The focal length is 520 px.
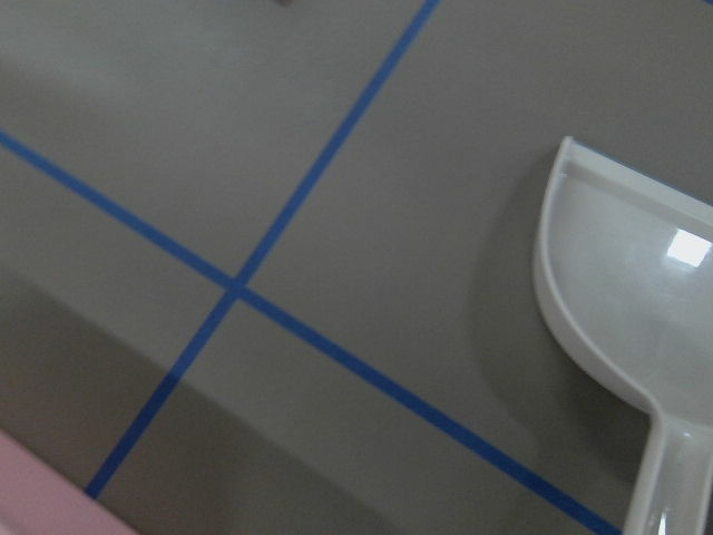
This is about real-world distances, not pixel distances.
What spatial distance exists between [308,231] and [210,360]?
10.9 centimetres

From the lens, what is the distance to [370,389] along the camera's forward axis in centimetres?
33.3

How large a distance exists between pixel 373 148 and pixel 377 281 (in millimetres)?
99

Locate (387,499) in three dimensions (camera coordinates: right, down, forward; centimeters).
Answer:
(1.8, 14.0, 31.6)

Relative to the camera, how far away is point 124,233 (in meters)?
0.367

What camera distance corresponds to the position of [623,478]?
313 mm

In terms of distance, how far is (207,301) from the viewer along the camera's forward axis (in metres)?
0.352

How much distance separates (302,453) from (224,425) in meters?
0.053

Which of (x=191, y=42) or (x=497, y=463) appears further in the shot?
(x=191, y=42)

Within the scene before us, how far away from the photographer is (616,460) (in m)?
0.315

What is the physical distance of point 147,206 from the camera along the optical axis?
37.2cm

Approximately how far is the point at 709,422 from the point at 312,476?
24.8cm

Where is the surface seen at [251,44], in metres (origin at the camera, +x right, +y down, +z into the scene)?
(-0.082, -0.177, 0.404)

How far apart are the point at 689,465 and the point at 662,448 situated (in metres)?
0.018

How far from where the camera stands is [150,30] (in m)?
0.411

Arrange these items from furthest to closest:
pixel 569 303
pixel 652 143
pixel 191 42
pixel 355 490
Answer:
pixel 191 42 > pixel 652 143 > pixel 569 303 > pixel 355 490

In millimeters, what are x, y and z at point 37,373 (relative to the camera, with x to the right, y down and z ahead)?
(-213, 69, 344)

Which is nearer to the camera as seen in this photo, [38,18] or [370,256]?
[370,256]

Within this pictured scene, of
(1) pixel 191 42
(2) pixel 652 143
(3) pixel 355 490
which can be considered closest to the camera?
(3) pixel 355 490

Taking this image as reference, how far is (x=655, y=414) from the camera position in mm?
319

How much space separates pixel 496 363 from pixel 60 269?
0.305 meters

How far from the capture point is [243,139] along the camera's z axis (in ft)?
1.255

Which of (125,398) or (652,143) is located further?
(652,143)
